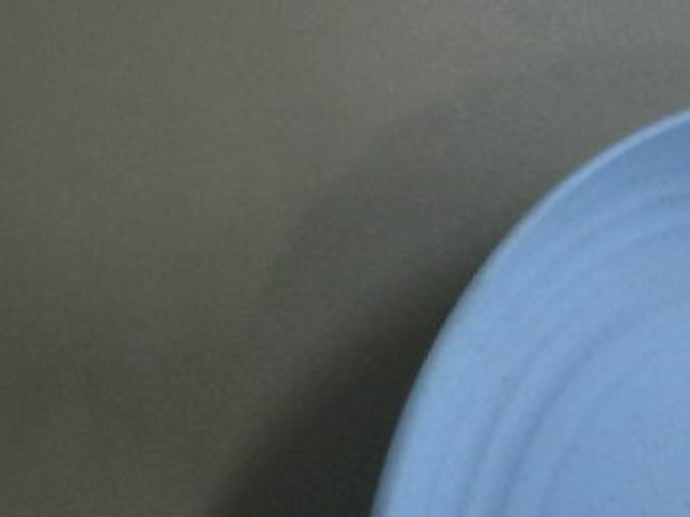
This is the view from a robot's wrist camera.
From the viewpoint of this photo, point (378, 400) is 201 mm away.
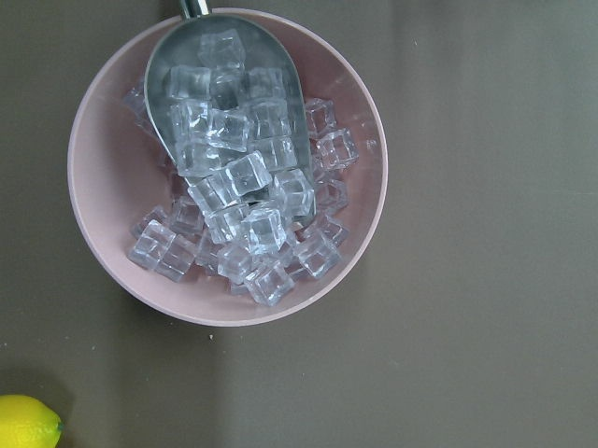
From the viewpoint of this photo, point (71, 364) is 363 mm away.
